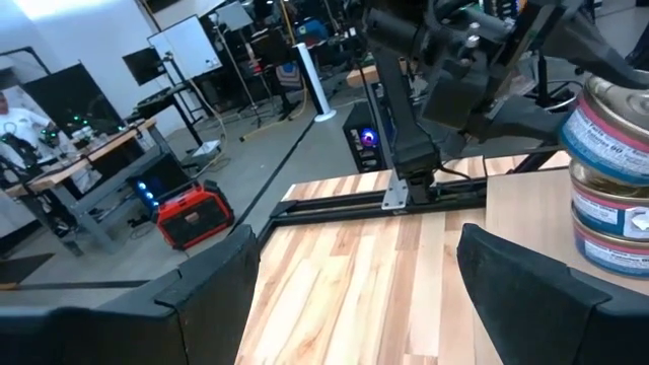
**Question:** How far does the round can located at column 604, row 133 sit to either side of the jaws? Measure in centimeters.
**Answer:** 18.0 cm to the right

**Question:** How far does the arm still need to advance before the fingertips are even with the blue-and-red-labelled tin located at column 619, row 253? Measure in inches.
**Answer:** 5.1 in

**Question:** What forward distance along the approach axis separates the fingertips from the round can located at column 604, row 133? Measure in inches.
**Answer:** 5.0 in

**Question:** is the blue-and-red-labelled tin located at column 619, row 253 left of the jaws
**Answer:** no

